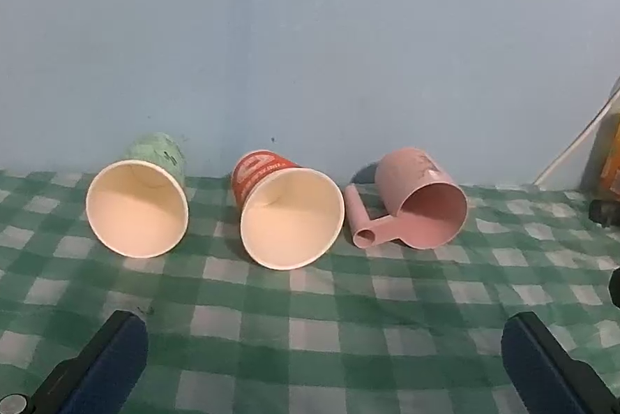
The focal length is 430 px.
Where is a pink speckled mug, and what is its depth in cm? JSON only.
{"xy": [427, 207], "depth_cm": 43.5}
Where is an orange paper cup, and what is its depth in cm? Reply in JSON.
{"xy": [291, 207], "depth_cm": 38.3}
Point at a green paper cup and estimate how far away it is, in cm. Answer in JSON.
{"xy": [137, 207], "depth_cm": 35.7}
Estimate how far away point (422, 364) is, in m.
0.28
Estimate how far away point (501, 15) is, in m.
0.44
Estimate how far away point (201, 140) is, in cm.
46.1
